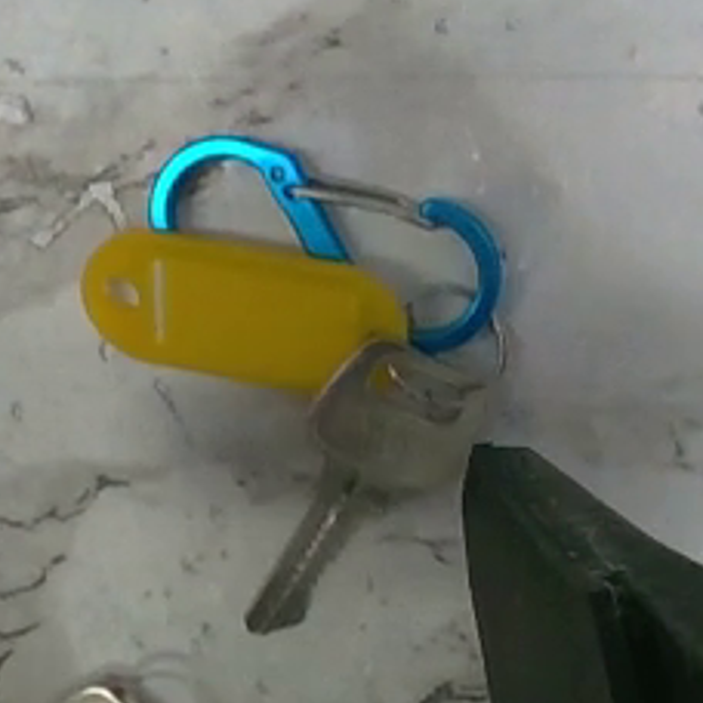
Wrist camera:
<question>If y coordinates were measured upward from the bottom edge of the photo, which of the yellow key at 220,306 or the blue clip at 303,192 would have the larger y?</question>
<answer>The blue clip</answer>
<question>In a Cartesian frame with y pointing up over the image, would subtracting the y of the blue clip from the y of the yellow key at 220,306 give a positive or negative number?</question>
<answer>Negative</answer>
